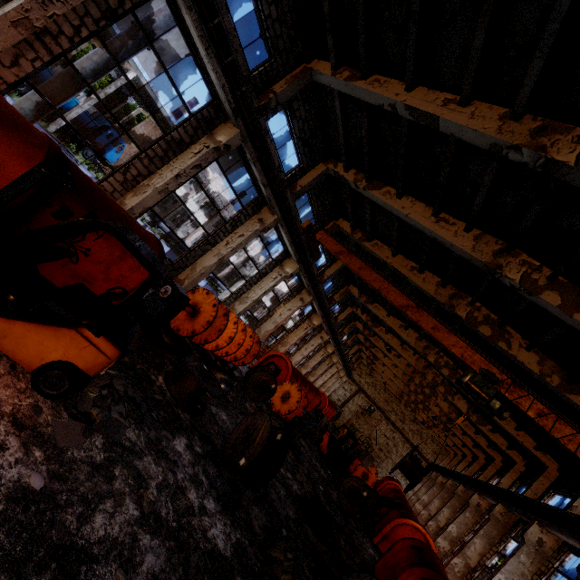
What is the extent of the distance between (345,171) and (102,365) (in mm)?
12833

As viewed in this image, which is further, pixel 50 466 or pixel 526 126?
pixel 526 126

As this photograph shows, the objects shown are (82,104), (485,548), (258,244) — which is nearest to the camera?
(485,548)

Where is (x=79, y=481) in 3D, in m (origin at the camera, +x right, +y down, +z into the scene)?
(-2.66, 2.42, 3.66)

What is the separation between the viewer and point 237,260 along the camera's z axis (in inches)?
1740

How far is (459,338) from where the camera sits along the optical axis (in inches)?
488

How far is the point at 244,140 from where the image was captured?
1023cm

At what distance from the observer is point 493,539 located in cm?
1653

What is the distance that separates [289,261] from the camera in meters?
17.9

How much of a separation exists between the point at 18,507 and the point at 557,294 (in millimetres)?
12909

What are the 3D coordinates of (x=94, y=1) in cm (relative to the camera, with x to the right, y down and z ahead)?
(-460, -680, 683)

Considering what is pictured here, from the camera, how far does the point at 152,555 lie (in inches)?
151

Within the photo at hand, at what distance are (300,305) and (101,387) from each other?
16.8 meters

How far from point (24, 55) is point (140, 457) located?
9.18m

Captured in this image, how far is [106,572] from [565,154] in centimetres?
1054

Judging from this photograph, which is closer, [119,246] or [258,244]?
[119,246]

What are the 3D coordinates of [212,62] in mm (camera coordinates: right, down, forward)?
(-2188, -6409, 8188)

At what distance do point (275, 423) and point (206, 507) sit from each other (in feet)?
30.7

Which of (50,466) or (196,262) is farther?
(196,262)

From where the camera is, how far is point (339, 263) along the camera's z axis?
22031mm

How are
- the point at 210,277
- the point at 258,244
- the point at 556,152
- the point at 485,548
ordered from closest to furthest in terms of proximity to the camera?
1. the point at 556,152
2. the point at 485,548
3. the point at 210,277
4. the point at 258,244

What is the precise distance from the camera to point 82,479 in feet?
12.2

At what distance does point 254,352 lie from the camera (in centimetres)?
1419
